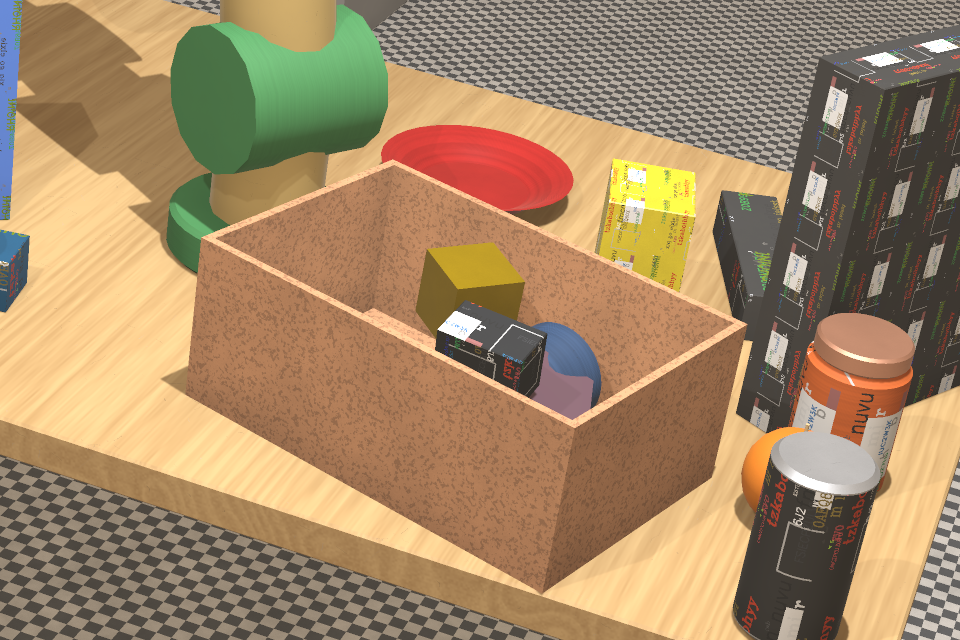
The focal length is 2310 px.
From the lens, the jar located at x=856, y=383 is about 5.0 ft away.
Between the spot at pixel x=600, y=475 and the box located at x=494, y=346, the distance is 0.4 ft.
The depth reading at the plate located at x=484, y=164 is 6.4 ft.
